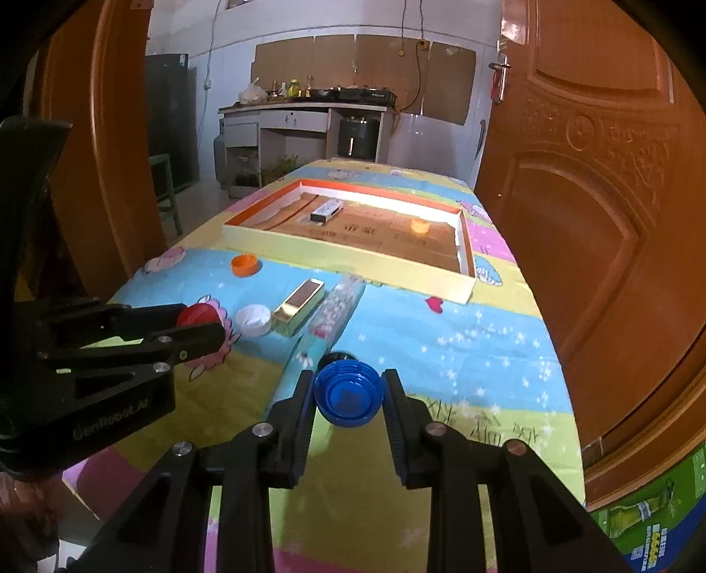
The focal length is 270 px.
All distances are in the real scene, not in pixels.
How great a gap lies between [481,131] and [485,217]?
62.44 inches

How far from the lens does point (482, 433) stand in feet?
0.54

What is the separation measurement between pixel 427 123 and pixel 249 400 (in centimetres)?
212.2

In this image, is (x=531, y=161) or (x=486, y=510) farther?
(x=531, y=161)

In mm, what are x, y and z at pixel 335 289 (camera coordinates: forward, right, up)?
(243, -14, 16)

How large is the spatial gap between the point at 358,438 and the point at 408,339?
99 millimetres

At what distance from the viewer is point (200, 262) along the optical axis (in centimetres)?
29.2

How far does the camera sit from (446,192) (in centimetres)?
59.6

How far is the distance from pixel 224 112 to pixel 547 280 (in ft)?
6.88

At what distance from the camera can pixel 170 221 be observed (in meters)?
1.56

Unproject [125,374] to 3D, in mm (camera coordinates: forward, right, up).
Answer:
(68, -79, -23)

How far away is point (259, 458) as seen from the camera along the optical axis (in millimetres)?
63

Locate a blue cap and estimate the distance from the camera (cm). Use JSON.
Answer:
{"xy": [347, 393], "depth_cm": 10.8}

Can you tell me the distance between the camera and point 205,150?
217.1cm

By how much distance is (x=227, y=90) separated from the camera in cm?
172.0

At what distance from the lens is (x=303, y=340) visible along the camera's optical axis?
0.20 metres

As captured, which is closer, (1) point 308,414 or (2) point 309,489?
(1) point 308,414

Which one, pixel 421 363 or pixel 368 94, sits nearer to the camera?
pixel 421 363
